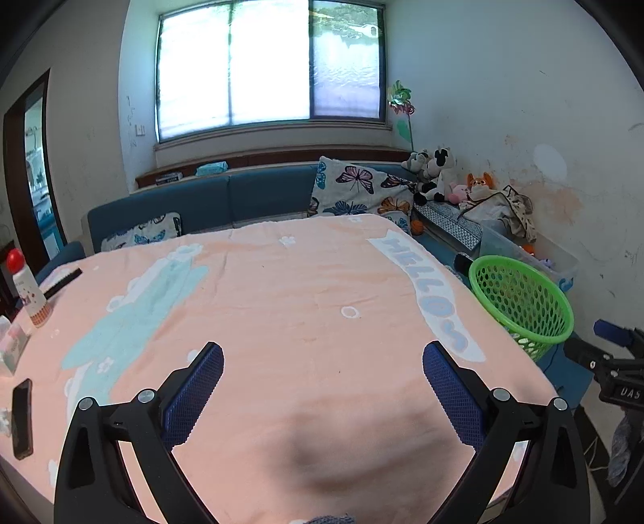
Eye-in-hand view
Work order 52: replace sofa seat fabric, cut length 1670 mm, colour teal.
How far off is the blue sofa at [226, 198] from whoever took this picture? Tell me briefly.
Close to 1.3 metres.
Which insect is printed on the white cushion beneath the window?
Butterfly
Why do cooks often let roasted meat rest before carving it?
Resting helps the meat hold on to its juices when it is cut.
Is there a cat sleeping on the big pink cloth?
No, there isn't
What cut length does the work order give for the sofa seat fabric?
The work order gives a cut length of 1670 mm.
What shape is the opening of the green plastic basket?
Round or oval
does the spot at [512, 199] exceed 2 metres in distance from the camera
Nope
